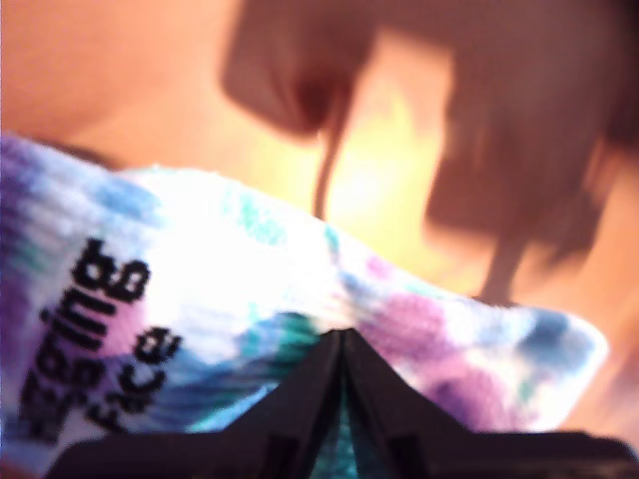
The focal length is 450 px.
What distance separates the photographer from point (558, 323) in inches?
5.89

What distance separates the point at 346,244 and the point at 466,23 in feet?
0.239

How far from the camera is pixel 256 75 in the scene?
0.389 ft

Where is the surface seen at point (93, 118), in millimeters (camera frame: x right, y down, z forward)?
(-58, -32, 111)

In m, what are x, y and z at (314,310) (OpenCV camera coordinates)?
(-0.005, 0.018, 0.127)

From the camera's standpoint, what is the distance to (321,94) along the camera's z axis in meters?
0.124

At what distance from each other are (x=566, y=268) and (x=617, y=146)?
4.4 cm

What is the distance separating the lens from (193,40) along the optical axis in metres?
0.113

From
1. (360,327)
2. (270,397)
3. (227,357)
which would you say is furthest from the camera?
(360,327)

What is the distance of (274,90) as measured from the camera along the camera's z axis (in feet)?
0.395

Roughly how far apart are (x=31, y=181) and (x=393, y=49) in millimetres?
97

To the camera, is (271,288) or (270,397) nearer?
(270,397)

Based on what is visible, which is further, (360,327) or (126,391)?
(360,327)

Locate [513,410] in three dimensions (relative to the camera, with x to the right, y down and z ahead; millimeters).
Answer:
(59, 52, 146)

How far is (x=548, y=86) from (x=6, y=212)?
5.95 inches

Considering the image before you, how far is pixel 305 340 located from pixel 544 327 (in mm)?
81

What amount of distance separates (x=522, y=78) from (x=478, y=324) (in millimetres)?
78

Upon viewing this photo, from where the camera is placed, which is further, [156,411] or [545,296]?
[545,296]

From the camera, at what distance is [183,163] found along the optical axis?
117 mm

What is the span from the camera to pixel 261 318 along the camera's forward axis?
0.118 m

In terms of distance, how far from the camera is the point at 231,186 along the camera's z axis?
4.53 inches

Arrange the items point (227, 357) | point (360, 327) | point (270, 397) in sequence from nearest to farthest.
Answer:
point (270, 397) → point (227, 357) → point (360, 327)

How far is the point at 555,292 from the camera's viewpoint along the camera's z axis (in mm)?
154
